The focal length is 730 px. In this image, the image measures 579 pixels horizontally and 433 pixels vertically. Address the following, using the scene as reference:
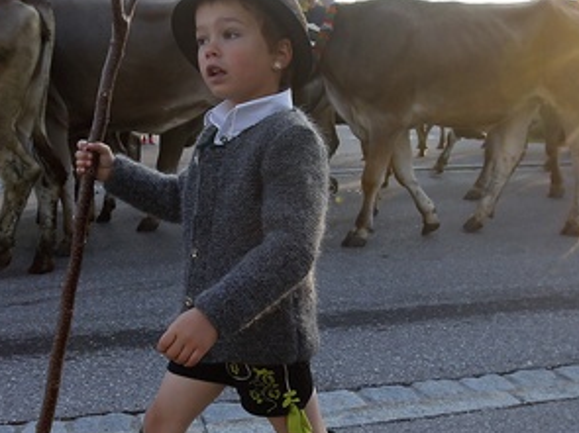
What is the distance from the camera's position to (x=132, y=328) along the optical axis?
13.7 ft

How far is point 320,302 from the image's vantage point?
4752mm

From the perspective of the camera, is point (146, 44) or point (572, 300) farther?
point (146, 44)

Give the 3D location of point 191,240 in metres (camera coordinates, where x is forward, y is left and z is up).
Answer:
(1.98, 0.27, -0.06)

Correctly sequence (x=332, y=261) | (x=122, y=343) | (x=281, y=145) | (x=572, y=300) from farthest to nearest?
(x=332, y=261)
(x=572, y=300)
(x=122, y=343)
(x=281, y=145)

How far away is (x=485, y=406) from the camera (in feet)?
10.7

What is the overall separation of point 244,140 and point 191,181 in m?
0.24

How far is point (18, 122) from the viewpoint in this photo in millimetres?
5503

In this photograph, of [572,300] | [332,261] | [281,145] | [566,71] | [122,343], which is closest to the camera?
[281,145]

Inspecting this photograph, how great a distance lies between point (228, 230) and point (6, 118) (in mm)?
3925

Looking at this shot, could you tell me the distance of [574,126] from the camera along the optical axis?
23.7 ft

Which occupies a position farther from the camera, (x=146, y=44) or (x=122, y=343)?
(x=146, y=44)

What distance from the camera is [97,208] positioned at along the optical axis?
8.08m

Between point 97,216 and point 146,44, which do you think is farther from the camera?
point 97,216

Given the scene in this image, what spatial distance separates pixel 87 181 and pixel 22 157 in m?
3.70

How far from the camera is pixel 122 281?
5219 millimetres

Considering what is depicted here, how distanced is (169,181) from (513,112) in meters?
5.53

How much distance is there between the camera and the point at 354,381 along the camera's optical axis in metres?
3.50

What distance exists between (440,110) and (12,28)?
3702 mm

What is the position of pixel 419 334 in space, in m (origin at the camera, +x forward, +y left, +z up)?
(4.18, -0.71, -0.65)

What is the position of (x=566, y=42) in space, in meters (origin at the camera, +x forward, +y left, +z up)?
(6.96, -2.54, 1.63)

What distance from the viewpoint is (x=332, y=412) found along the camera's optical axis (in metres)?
3.15

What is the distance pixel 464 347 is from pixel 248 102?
252 cm
